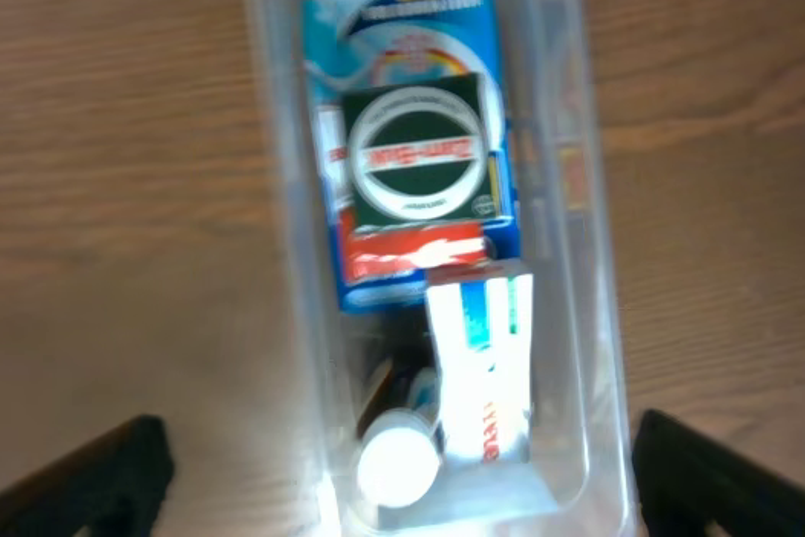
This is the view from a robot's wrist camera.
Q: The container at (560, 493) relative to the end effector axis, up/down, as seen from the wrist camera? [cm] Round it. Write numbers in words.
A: Fifteen centimetres down.
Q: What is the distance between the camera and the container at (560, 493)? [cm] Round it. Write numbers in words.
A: Twenty-six centimetres.
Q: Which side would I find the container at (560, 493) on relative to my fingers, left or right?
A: Right.
